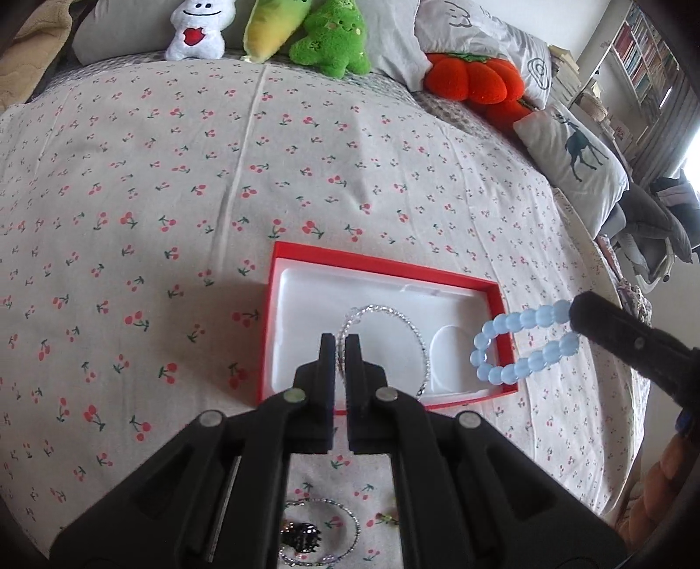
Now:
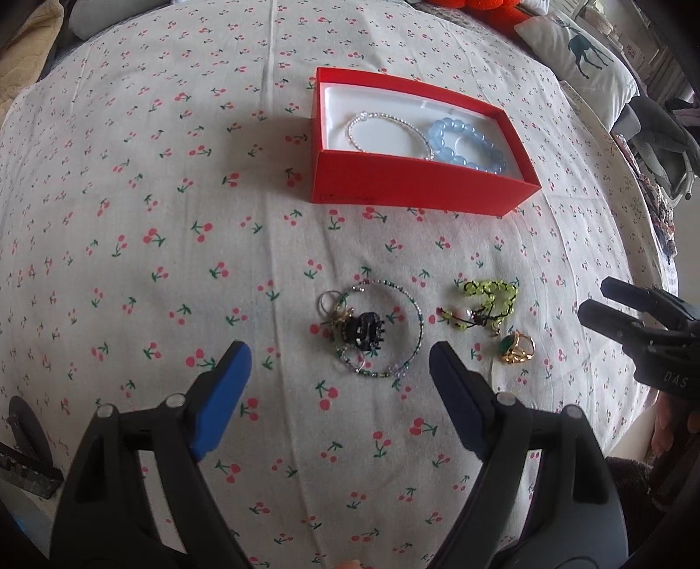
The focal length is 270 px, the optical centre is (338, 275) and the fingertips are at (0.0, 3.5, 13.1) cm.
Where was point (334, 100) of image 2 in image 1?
[291, 288]
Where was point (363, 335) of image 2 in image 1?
[300, 541]
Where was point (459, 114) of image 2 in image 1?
[444, 295]
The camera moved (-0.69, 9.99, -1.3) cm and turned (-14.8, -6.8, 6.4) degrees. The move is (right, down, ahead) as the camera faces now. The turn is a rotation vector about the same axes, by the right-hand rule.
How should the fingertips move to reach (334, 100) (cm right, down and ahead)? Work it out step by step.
Match in image 1: (291, 288)
Lens distortion: too large to triangulate
Depth by eye ≈ 17.0 cm
Right of the camera ≈ -0.3 cm
Down from the camera ≈ -13.0 cm
Offset = (right, down, depth) - fingertips = (-0.3, -13.0, 17.0) - (0.0, 3.5, 13.1) = (-0.3, -16.5, 3.9) cm
Between the fingers? no
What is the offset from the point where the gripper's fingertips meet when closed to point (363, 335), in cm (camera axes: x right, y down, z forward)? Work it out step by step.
Match in image 1: (300, 541)
Lens distortion: too large to triangulate
Depth by eye ≈ 15.2 cm
Right of the camera = (x - centre x) × depth / focal length = (363 - 338) × 15.2 / 270 = 1.4 cm
Down from the camera = (y - centre y) × depth / focal length = (335 - 275) × 15.2 / 270 = 3.4 cm
Offset = (right, down, depth) - fingertips = (1.4, 3.4, 15.2) - (0.0, 3.5, 13.1) = (1.4, -0.1, 2.1) cm
Between the fingers? no
